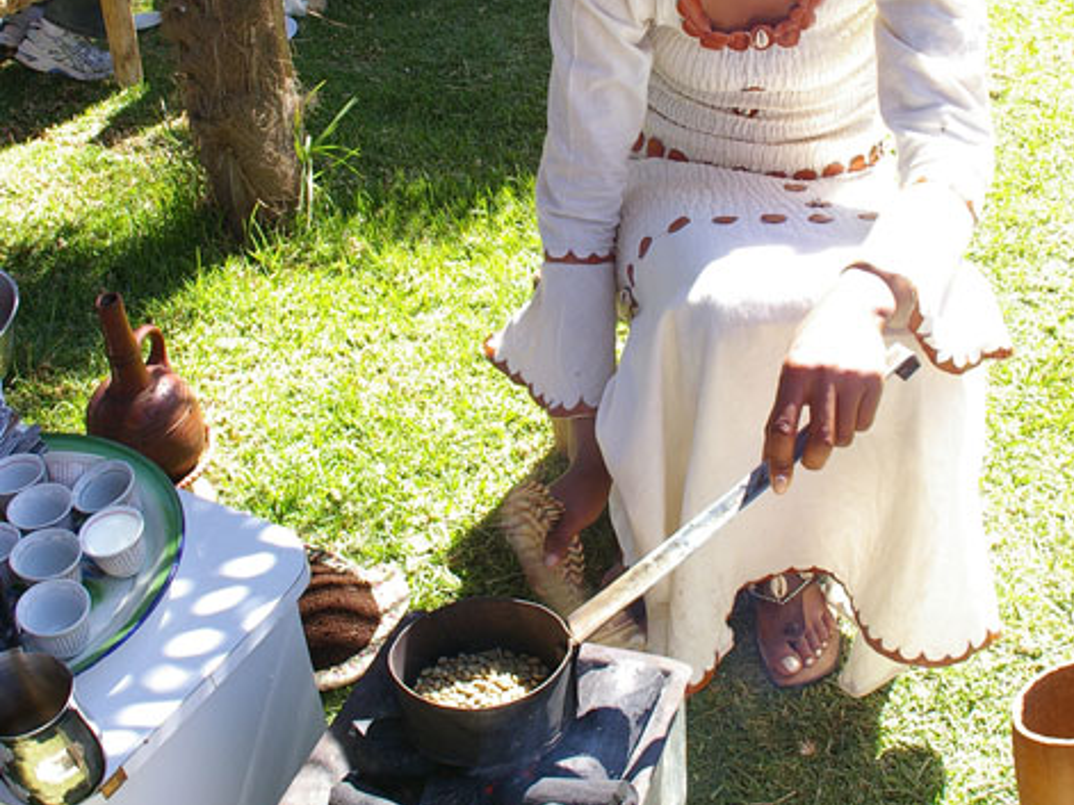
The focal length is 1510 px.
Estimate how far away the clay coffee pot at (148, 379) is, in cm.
270.9
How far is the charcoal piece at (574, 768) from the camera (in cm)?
202.0
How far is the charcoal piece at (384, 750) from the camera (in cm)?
205.7
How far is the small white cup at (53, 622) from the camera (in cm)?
213.7
